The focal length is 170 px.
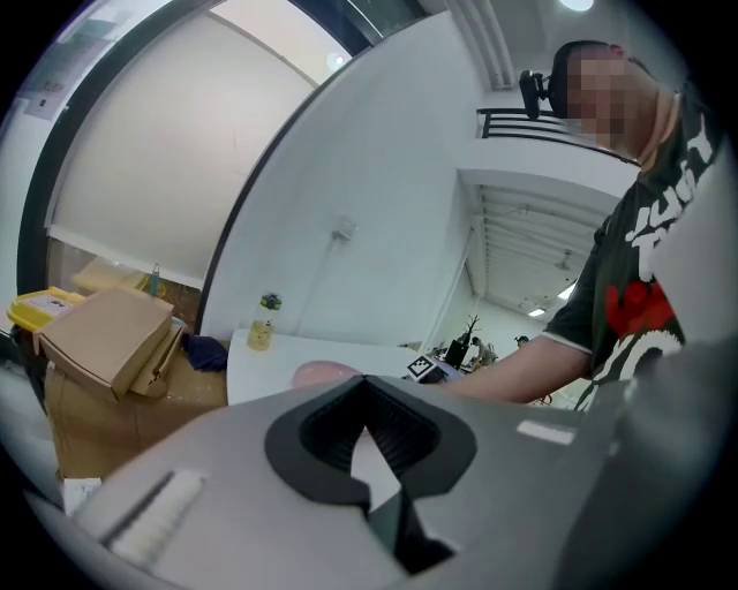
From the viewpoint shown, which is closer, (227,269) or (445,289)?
(227,269)

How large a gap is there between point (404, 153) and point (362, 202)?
0.429 meters

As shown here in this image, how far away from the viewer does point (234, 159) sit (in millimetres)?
545

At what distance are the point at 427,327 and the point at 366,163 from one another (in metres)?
1.884

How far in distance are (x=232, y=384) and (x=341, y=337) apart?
0.673 metres

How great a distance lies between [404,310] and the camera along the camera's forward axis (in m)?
1.398

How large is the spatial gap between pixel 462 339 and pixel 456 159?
3.399m

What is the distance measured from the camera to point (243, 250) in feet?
1.529

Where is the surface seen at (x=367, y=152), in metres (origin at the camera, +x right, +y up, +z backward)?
(0.011, 0.620, -0.651)

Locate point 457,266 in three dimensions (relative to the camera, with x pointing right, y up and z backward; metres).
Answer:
(1.245, 0.342, -2.173)

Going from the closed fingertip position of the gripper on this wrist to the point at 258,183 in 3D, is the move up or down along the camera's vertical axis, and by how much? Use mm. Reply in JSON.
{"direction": "up", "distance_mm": 378}

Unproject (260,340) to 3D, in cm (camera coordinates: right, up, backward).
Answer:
(-30.6, -14.2, -45.6)

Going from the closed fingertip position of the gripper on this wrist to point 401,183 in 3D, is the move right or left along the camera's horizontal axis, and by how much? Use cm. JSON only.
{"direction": "right", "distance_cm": 20.0}

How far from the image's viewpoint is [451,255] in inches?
72.19

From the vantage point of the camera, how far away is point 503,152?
102.9cm

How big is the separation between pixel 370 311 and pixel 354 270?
32.2 centimetres

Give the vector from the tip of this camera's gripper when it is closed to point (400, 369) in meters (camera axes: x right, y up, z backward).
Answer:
(0.173, -0.337, -0.714)

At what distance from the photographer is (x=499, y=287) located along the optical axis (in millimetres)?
4140

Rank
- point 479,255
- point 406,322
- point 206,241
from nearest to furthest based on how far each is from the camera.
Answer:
point 206,241, point 406,322, point 479,255

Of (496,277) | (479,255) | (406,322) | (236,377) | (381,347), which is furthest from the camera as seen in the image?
(496,277)

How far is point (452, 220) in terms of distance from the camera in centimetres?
155.5

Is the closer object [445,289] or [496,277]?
[445,289]

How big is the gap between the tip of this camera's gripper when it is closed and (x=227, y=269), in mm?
556

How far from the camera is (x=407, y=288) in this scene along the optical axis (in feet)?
4.290

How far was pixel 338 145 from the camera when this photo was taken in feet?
1.808

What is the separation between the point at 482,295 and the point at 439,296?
385.6 centimetres

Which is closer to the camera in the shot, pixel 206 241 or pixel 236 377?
pixel 236 377
